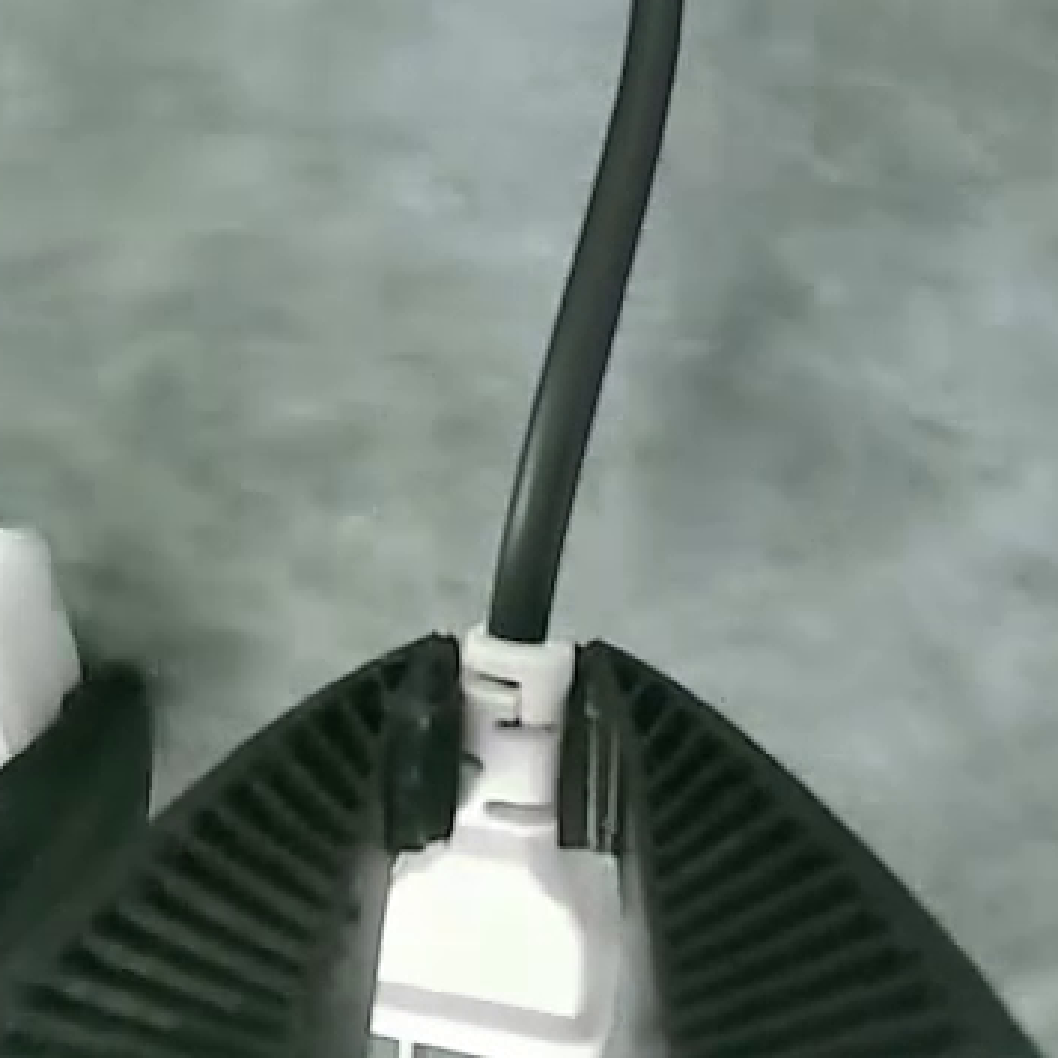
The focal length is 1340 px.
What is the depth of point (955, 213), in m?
0.164
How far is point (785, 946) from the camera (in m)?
0.090
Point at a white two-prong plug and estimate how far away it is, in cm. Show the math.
Pixel: (499, 961)
Edges: (486, 1055), (549, 645)
Apparent size = √((549 − 486)² + (1055 − 645)²) = 415 px
Physical size ≈ 4.0 cm
Distance from the camera = focal length × physical size ÷ apparent size = 1340 × 4.0 ÷ 415 = 12.9 cm
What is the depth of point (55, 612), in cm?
18.0
